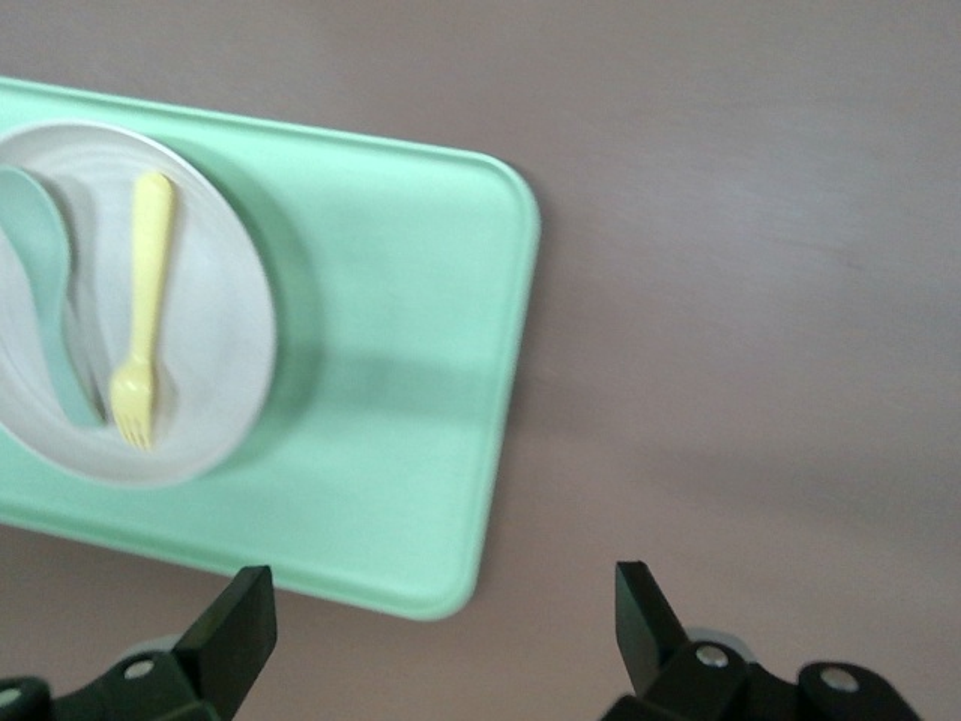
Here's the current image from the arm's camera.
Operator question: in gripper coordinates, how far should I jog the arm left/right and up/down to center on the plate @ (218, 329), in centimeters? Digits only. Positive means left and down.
[13.7, -5.9]

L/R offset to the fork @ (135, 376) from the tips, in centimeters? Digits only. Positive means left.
18.6

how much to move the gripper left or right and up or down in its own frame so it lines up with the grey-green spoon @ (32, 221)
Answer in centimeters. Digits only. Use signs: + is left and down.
[22.9, -11.8]

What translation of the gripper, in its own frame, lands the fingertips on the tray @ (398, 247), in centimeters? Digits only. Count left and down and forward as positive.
[3.2, -10.3, 15.3]

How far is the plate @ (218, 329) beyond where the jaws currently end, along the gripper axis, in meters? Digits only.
0.170

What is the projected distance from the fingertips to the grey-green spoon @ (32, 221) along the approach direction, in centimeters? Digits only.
16.0

